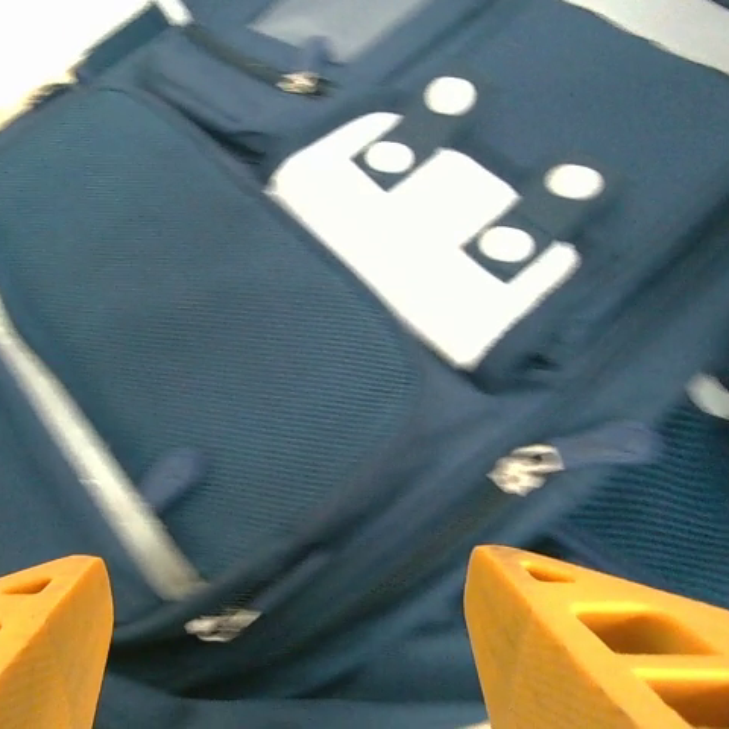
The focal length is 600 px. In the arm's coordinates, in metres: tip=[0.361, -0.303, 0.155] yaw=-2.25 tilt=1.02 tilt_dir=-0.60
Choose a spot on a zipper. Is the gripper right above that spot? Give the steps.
Zipper: pixel (302, 79)
Spot straight below the gripper: (332, 655)
Offset right in the picture ≈ -0.002 m
Offset up in the picture ≈ 0.226 m
Picture right, in the arm's axes = (cos(yaw), sin(yaw)) = (cos(-2.25), sin(-2.25)) = (-0.628, -0.778)
Picture up, in the arm's axes = (-sin(yaw), cos(yaw)) = (0.778, -0.628)
Move = offset right · picture right + offset up · picture up = -0.002 · (-0.628, -0.778) + 0.226 · (0.778, -0.628) = (0.177, -0.140) m
Goal = tip + move = (0.361, -0.303) + (0.177, -0.140) = (0.538, -0.443) m
Length of the move = √(0.177² + (-0.140)²) = 0.226 m
Lined up (within 0.02 m)? 0.226 ≥ 0.02, so no
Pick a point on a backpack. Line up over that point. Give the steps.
Backpack: pixel (325, 296)
Spot straight below the gripper: (332, 655)
Offset right in the picture ≈ 0.004 m
Offset up in the picture ≈ 0.108 m
Picture right, in the arm's axes = (cos(yaw), sin(yaw)) = (cos(-2.25), sin(-2.25)) = (-0.628, -0.778)
Picture up, in the arm's axes = (-sin(yaw), cos(yaw)) = (0.778, -0.628)
Move = offset right · picture right + offset up · picture up = 0.004 · (-0.628, -0.778) + 0.108 · (0.778, -0.628) = (0.082, -0.071) m
Goal = tip + move = (0.361, -0.303) + (0.082, -0.071) = (0.443, -0.374) m
Length of the move = √(0.082² + (-0.071)²) = 0.108 m
Lined up before moving (within 0.02 m)? 0.108 ≥ 0.02, so no
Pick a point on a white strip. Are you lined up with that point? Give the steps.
White strip: pixel (167, 570)
Spot straight below the gripper: (332, 655)
Offset right in the picture ≈ -0.047 m
Offset up in the picture ≈ 0.021 m
Picture right, in the arm's axes = (cos(yaw), sin(yaw)) = (cos(-2.25), sin(-2.25)) = (-0.628, -0.778)
Picture up, in the arm's axes = (-sin(yaw), cos(yaw)) = (0.778, -0.628)
Move = offset right · picture right + offset up · picture up = -0.047 · (-0.628, -0.778) + 0.021 · (0.778, -0.628) = (0.046, 0.023) m
Goal = tip + move = (0.361, -0.303) + (0.046, 0.023) = (0.407, -0.280) m
Length of the move = √(0.046² + 0.023²) = 0.051 m
Lined up (within 0.02 m)? 0.051 ≥ 0.02, so no
